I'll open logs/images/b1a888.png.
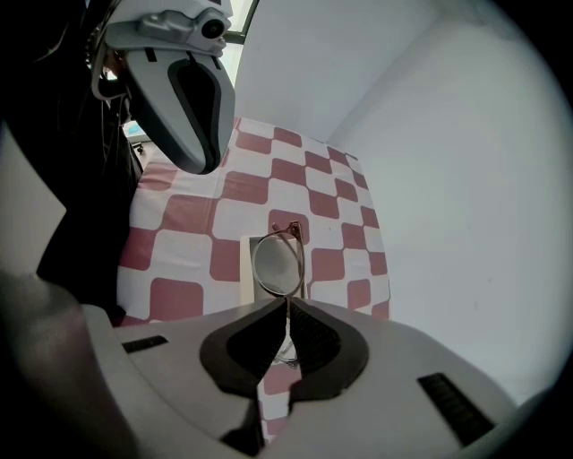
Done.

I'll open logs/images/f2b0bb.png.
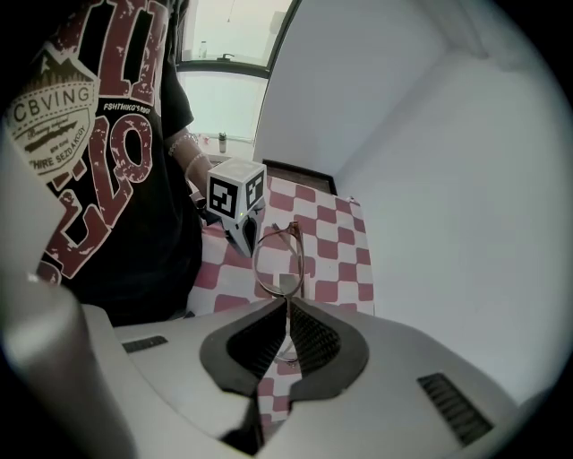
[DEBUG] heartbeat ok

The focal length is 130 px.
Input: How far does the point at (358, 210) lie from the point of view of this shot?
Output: About 585 mm
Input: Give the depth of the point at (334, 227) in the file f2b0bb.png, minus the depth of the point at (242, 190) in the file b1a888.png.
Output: 251 mm
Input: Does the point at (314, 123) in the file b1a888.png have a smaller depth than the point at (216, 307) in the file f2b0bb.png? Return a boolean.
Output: False
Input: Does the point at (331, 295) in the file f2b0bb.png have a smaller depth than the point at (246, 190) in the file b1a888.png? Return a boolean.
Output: False
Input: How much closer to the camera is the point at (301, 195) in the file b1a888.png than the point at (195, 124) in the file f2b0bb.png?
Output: 869 mm
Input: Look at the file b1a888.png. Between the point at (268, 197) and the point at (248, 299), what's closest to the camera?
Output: The point at (248, 299)
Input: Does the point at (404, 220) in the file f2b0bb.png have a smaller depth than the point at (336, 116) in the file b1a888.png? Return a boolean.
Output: True
